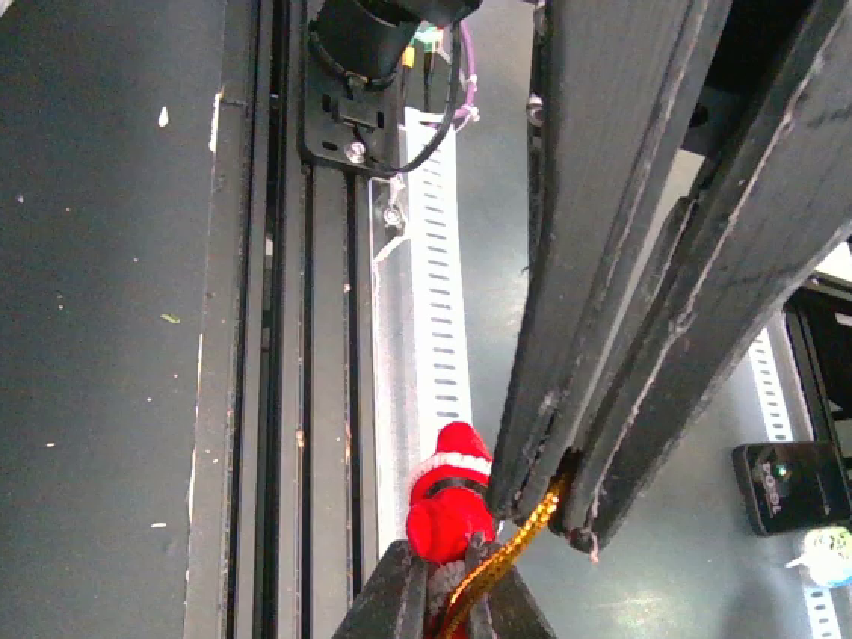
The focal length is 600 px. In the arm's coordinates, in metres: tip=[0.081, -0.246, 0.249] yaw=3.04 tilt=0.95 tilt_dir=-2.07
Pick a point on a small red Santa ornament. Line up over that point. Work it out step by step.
Small red Santa ornament: at (449, 509)
Going straight down, the gripper lands at: (450, 571)
Gap right in the picture ≈ -0.003 m
Gap up in the picture ≈ 0.009 m
Picture right, in the arm's axes = (cos(yaw), sin(yaw)) = (cos(3.04), sin(3.04)) = (-0.995, 0.101)
Picture up, in the arm's axes = (-sin(yaw), cos(yaw)) = (-0.101, -0.995)
Move = gap right × picture right + gap up × picture up = -0.003 × (-0.995, 0.101) + 0.009 × (-0.101, -0.995) = (0.002, -0.009) m
Target = tip + move = (0.081, -0.246) + (0.002, -0.009) = (0.083, -0.255) m
Distance to move = √(0.002² + (-0.009)²) = 0.009 m
Lined up to begin with (within 0.02 m)? 0.009 < 0.02, so yes
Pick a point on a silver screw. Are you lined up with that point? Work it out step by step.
Silver screw: at (355, 150)
Going straight down, the gripper lands at: (450, 571)
Gap right in the picture ≈ 0.042 m, ignoring height (the point only appears left of the landing spot because of the viewpoint)
Gap up in the picture ≈ 0.285 m
Picture right, in the arm's axes = (cos(yaw), sin(yaw)) = (cos(3.04), sin(3.04)) = (-0.995, 0.101)
Picture up, in the arm's axes = (-sin(yaw), cos(yaw)) = (-0.101, -0.995)
Move = gap right × picture right + gap up × picture up = 0.042 × (-0.995, 0.101) + 0.285 × (-0.101, -0.995) = (-0.071, -0.279) m
Target = tip + move = (0.081, -0.246) + (-0.071, -0.279) = (0.010, -0.525) m
Distance to move = √((-0.071)² + (-0.279)²) = 0.288 m
Lined up (within 0.02 m)? 0.288 ≥ 0.02, so no
